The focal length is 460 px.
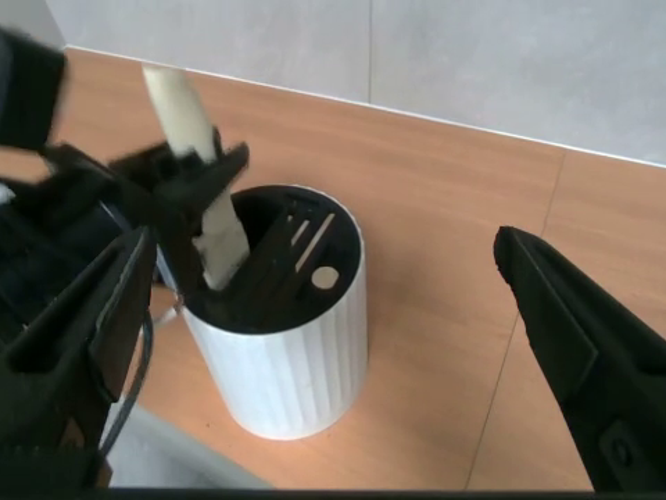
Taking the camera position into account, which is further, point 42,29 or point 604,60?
point 42,29

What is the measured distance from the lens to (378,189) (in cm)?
69.8

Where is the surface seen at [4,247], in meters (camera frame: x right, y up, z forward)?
(-0.165, 0.001, 0.212)

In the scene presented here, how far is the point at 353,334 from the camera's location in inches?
14.48

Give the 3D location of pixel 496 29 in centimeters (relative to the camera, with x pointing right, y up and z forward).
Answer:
(21.1, 28.7, 60.4)

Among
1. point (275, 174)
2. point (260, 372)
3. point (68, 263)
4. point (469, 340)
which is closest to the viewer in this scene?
point (68, 263)

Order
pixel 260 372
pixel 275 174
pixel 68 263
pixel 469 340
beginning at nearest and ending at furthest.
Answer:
pixel 68 263
pixel 260 372
pixel 469 340
pixel 275 174

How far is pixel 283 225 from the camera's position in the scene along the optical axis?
14.35 inches

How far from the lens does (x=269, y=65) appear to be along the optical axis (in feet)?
2.686

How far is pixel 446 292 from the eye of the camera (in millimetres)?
556

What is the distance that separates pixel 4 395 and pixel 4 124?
173 mm

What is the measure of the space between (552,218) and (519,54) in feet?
0.724

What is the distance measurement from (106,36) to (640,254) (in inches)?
43.03

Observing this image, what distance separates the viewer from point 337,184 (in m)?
0.712

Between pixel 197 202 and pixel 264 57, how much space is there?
2.071 ft

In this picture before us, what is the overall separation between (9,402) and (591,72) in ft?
2.264

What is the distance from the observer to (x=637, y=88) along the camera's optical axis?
58.0 centimetres

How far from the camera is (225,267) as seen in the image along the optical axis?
0.334 metres

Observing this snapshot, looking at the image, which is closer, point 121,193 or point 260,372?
point 121,193

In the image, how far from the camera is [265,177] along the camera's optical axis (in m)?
0.729

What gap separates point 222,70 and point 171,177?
27.42 inches

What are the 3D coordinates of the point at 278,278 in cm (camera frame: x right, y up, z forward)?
(-4.1, -2.1, 33.4)

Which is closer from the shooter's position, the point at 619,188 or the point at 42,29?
the point at 619,188
